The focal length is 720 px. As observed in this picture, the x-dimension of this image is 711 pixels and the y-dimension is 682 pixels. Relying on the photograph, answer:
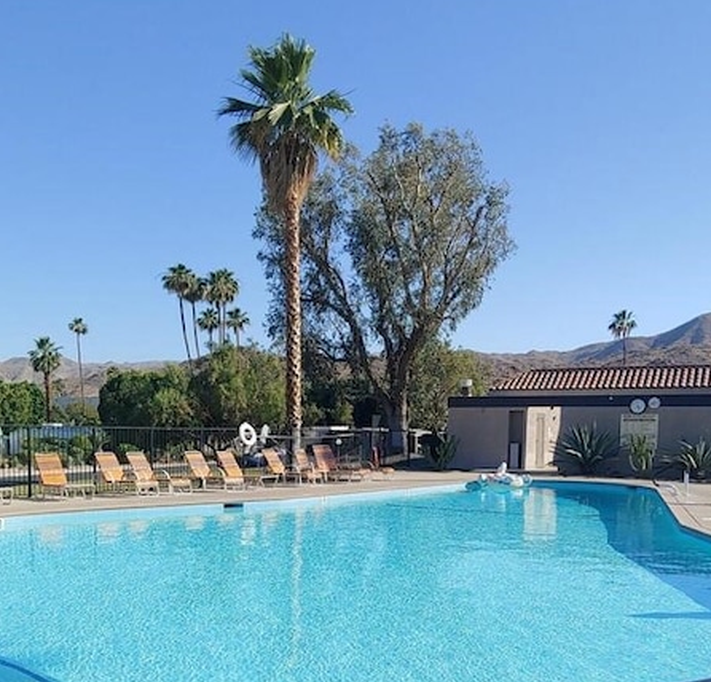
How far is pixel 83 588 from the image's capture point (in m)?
8.31

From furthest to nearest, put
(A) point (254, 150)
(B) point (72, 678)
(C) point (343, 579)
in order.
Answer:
(A) point (254, 150), (C) point (343, 579), (B) point (72, 678)

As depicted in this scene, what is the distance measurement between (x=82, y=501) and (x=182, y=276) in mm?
32140

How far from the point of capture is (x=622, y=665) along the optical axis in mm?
5827

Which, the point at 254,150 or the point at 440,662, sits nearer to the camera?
the point at 440,662

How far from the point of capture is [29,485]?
14642 millimetres

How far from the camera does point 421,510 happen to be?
15.8m

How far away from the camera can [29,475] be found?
48.2ft

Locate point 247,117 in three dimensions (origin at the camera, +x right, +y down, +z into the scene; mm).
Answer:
(-2926, -6068, 19973)

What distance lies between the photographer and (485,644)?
21.0ft

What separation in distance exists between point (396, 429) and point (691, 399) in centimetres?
1093

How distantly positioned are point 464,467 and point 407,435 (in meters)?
4.02

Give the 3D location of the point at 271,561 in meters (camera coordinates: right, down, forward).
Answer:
(-1.19, 3.14, 10.09)

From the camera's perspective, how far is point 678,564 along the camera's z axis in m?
9.92

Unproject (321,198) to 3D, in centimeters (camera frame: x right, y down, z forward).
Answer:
(-133, -550, 2825)

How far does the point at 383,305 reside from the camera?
28145 mm

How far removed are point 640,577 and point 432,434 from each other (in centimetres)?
1770

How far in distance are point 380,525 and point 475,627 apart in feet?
22.4

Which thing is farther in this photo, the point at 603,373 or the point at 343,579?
the point at 603,373

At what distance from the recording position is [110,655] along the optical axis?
5998 mm

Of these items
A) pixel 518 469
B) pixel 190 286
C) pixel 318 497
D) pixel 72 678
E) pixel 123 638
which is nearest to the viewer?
pixel 72 678

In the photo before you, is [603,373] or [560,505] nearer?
[560,505]

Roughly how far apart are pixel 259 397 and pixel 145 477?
13.9 meters
